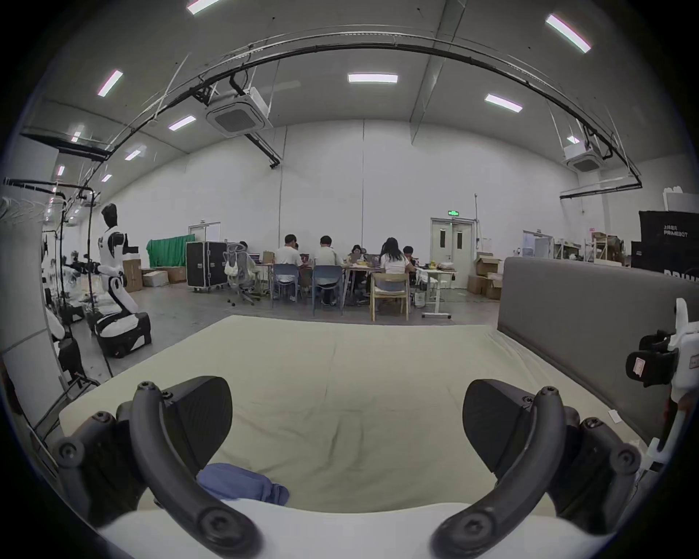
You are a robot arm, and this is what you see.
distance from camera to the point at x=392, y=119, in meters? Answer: 5.383 meters
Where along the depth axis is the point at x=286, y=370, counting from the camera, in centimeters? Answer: 79.2 centimeters
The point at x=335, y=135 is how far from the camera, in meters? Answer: 5.628 meters
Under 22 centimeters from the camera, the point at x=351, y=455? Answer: nope
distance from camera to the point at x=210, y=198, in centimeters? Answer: 614.3 centimeters
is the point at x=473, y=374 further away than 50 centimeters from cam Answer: yep
